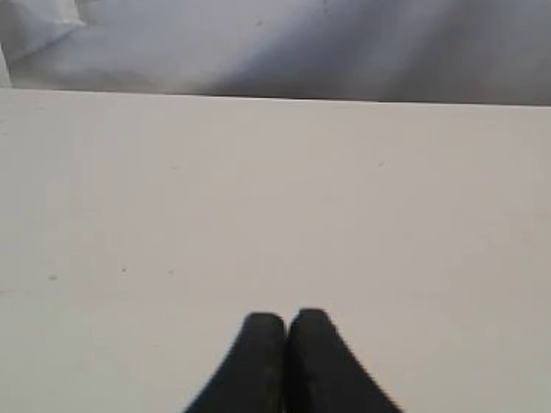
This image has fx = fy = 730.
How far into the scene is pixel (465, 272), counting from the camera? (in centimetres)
46.1 centimetres
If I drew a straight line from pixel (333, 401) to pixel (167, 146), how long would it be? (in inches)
20.8 inches
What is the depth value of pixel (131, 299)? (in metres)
0.434 metres
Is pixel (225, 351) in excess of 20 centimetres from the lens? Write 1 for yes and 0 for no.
1
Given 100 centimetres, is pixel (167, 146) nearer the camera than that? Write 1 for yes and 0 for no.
1
